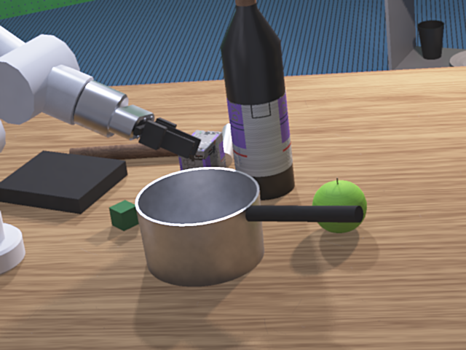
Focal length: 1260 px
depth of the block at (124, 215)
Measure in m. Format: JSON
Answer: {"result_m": 1.84}
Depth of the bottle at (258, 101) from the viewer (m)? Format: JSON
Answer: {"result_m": 1.82}
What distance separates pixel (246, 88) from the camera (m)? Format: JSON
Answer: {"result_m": 1.81}
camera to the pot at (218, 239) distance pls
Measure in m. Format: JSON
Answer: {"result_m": 1.65}
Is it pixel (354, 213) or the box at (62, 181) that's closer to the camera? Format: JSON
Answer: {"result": "pixel (354, 213)"}
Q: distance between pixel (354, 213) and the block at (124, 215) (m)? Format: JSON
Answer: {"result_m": 0.41}
